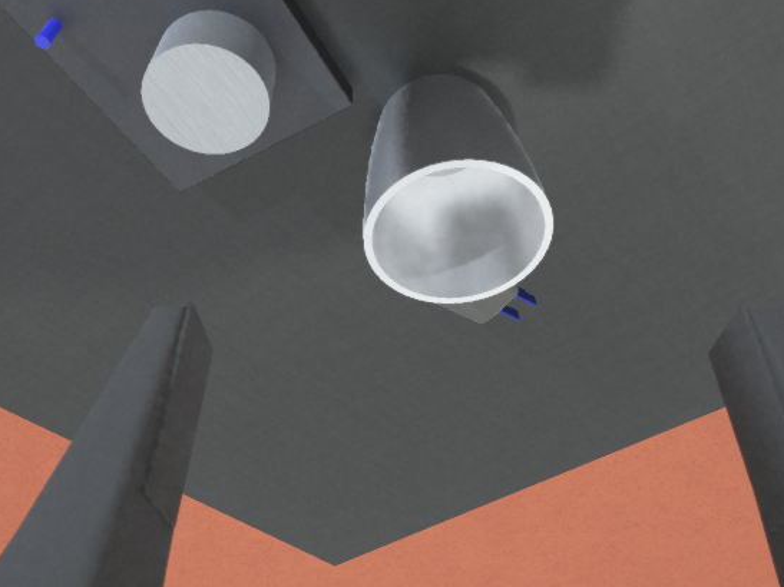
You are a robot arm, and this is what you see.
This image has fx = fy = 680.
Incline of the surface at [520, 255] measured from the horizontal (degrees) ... 89 deg
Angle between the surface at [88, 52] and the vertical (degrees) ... 90 deg
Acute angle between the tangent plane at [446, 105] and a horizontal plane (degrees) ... 83 deg
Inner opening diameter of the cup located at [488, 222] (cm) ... 6 centimeters
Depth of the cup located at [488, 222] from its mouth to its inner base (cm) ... 7 centimeters
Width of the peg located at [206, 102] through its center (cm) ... 4 centimeters
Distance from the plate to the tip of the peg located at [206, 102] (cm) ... 3 centimeters
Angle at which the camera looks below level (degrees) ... 44 deg
